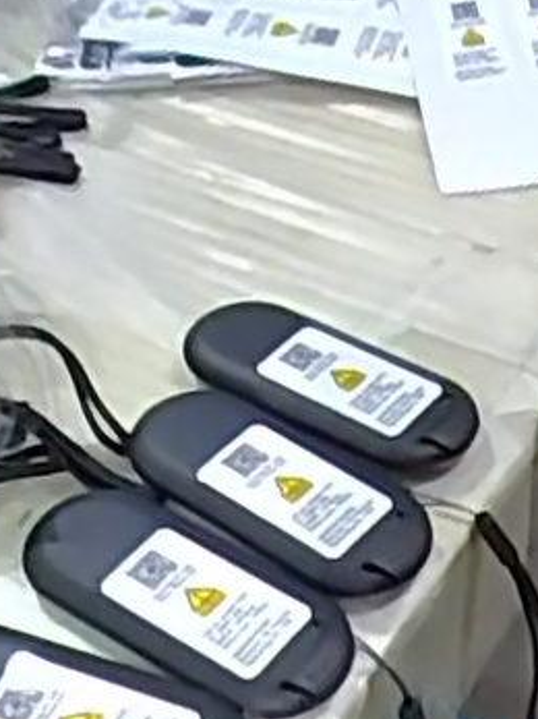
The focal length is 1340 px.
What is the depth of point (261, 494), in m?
0.360
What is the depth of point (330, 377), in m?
0.386
